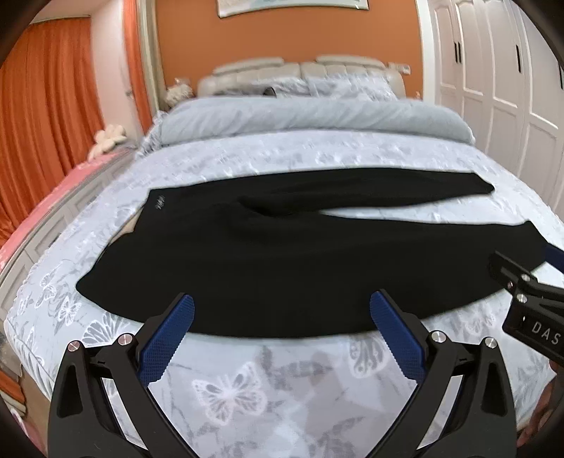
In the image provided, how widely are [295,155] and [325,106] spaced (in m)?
0.444

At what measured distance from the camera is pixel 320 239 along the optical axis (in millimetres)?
295

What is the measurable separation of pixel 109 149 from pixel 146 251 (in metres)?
2.047

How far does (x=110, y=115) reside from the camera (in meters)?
1.522

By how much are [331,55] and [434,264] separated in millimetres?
2039

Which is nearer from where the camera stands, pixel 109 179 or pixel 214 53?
pixel 109 179

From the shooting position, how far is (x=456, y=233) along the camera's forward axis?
0.269 m

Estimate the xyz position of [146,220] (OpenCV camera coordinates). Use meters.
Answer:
(-0.279, -0.017, 0.390)

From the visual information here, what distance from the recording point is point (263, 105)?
0.914 m

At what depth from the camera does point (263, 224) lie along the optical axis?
0.320 metres

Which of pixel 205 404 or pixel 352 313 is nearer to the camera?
pixel 205 404

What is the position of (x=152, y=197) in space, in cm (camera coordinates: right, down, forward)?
(-31.9, -7.8, 46.7)

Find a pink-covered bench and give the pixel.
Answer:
[44, 209]

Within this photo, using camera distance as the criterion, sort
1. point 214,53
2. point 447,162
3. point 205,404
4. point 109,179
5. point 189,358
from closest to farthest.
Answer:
point 205,404
point 189,358
point 447,162
point 109,179
point 214,53

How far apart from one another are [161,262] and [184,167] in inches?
18.62

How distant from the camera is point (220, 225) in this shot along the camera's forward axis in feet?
1.073

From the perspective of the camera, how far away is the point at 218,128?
93.6cm

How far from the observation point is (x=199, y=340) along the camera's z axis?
20.1 cm
